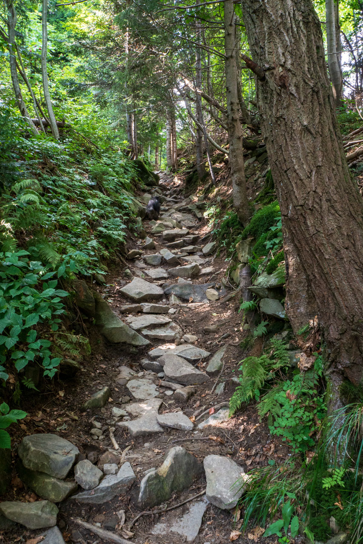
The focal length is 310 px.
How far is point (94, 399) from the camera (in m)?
3.531
